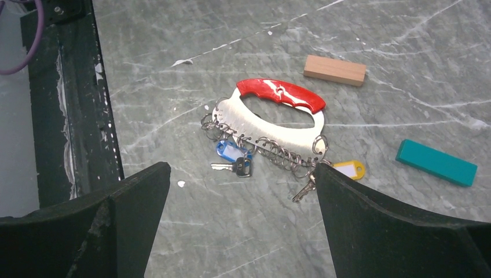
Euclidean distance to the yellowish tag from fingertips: 193 millimeters.
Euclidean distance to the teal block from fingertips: 250 millimeters.
